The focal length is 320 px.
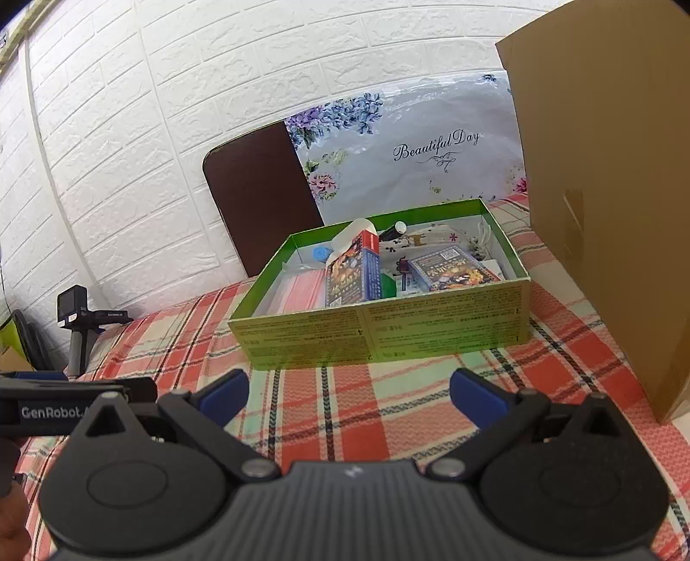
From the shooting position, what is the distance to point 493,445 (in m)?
0.06

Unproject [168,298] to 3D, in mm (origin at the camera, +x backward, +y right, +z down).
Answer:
(-599, -391, 0)

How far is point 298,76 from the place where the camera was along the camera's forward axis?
0.45m

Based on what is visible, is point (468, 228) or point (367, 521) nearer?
point (367, 521)

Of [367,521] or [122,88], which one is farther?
[122,88]

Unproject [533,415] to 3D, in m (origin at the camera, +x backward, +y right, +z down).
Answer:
(-0.072, 0.048, 0.031)

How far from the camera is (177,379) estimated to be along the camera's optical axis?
0.35 meters

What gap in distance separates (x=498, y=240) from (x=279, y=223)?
1.221ft

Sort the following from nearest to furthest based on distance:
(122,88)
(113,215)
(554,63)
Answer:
(554,63) < (122,88) < (113,215)

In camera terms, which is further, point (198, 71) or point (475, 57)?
point (475, 57)

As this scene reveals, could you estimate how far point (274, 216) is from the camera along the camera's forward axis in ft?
1.76

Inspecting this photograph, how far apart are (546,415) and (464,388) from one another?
43mm

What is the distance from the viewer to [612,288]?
20.4 centimetres

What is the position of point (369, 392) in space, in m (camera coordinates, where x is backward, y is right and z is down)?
(-0.260, 0.013, 0.078)

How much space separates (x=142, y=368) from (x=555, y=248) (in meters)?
0.59

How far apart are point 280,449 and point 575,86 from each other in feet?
1.24

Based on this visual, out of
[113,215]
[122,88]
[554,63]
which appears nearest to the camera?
[554,63]

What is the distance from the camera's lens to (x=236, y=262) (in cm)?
58.7

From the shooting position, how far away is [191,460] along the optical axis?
0.175ft

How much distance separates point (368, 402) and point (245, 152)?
0.45 metres

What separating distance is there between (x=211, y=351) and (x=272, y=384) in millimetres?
131

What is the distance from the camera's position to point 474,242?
1.139 ft

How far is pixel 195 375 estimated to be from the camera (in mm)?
349
